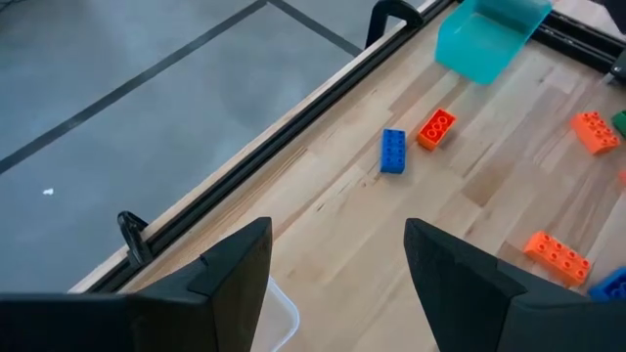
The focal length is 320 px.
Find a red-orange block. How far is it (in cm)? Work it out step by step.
Location: (549, 252)
Edge pixels: (550, 270), (565, 247)
Size in pixels = sqrt((565 - 550)**2 + (270 - 247)**2) = 27 px
Real size ~ 3.5 cm
Depth = focal length * real size / size in pixels = 320 * 3.5 / 27 = 41.5 cm
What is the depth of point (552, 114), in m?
0.51
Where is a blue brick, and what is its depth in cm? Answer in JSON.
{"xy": [394, 137], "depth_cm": 46.4}
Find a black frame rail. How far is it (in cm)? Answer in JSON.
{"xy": [585, 44], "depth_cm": 55.7}
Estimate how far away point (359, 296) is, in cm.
38.3
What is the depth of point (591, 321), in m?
0.04
